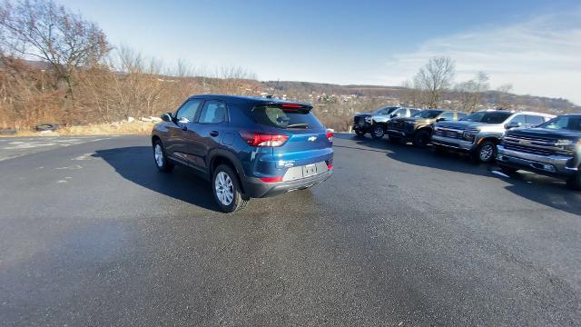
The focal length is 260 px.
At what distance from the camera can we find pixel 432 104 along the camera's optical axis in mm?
42250

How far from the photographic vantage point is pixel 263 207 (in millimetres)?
4395

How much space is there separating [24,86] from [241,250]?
25301mm

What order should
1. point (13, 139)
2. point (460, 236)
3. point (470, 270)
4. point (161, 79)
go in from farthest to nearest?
point (161, 79) > point (13, 139) > point (460, 236) > point (470, 270)

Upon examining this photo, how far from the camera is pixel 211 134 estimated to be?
4230 millimetres

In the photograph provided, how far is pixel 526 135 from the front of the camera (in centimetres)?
653

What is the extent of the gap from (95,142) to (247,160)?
10691 millimetres

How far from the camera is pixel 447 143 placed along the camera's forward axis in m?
9.41

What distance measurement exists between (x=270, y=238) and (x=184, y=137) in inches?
109

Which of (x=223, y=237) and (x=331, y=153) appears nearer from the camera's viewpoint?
(x=223, y=237)

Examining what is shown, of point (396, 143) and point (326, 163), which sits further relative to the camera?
point (396, 143)

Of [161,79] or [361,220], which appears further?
[161,79]

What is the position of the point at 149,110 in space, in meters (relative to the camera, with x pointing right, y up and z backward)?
(-12.33, 4.64, -22.73)

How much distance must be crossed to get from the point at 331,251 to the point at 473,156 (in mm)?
8272

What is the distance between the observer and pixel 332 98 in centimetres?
5303

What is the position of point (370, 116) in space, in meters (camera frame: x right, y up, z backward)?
(4.54, 2.64, -14.71)

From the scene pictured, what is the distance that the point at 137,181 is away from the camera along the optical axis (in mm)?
5602

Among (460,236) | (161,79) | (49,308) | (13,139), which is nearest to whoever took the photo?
(49,308)

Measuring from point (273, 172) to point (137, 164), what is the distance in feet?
17.0

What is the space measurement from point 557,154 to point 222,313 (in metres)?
7.80

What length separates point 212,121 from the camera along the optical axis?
4328 millimetres

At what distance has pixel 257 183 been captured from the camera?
361 centimetres

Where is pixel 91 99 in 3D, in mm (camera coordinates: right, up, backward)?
(-16246, 5218, -21219)
